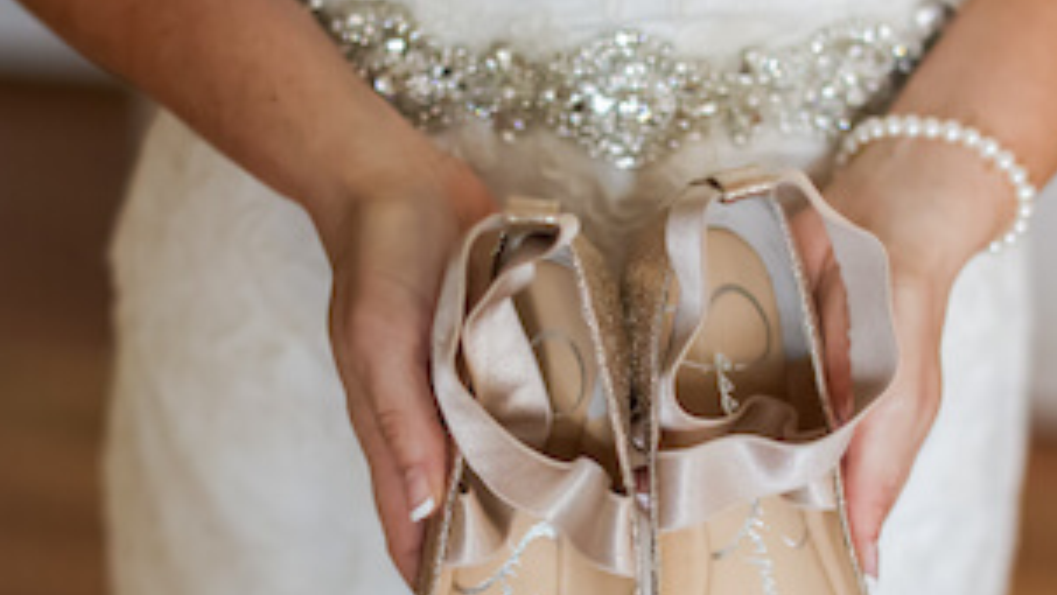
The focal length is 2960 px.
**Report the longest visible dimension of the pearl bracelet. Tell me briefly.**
2.3 inches, roughly.

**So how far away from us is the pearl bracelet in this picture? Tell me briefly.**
Around 36.7 inches.

